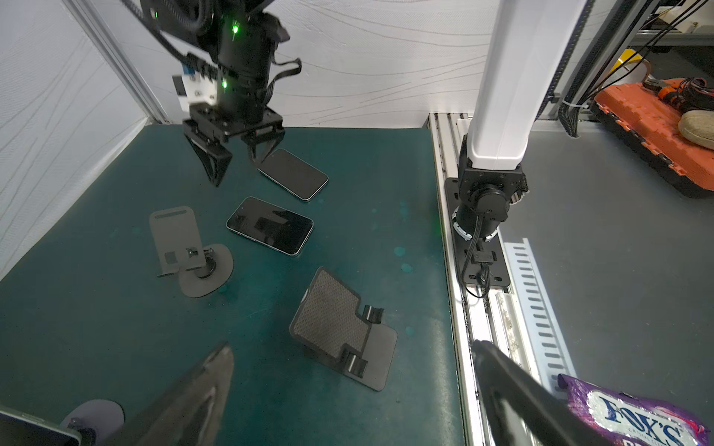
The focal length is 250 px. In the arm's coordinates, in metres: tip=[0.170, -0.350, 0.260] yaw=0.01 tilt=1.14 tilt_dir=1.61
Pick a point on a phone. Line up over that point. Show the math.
Phone: pixel (266, 223)
Spot straight below the gripper: (364, 402)
Offset right in the picture ≈ -0.166 m
Offset up in the picture ≈ 0.241 m
Picture right, in the arm's axes = (cos(yaw), sin(yaw)) = (cos(0.01), sin(0.01)) = (1.000, 0.010)
Picture up, in the arm's axes = (-sin(yaw), cos(yaw)) = (-0.010, 1.000)
Move = offset right · picture right + offset up · picture up = -0.166 · (1.000, 0.010) + 0.241 · (-0.010, 1.000) = (-0.168, 0.239) m
Goal = tip + move = (0.170, -0.350) + (-0.168, 0.239) = (0.002, -0.111) m
Distance to move = √((-0.168)² + 0.239²) = 0.292 m
Lined up already (within 0.02 m)? 0.292 ≥ 0.02, so no
